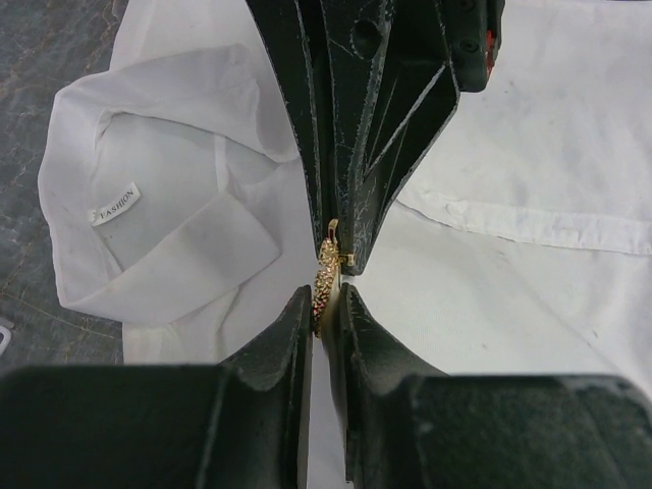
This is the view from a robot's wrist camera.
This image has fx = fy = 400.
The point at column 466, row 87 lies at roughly 153 millimetres from the camera.
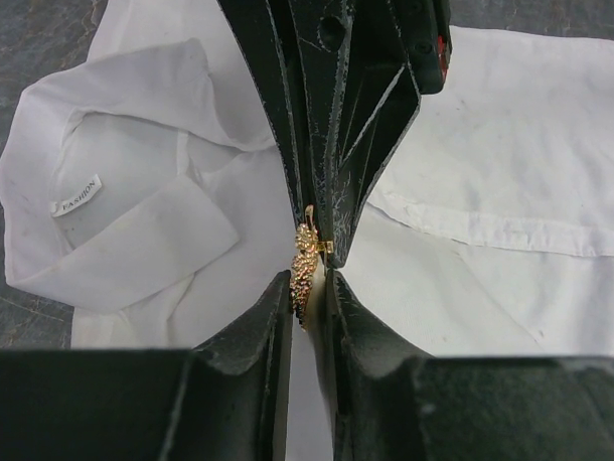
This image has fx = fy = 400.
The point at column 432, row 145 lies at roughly 325 millimetres from the camera.
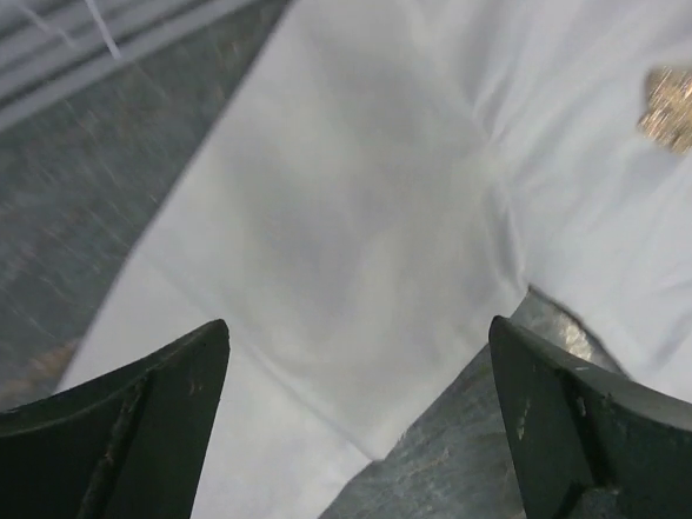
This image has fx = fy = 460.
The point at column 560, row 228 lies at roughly 237 millimetres from the camera.
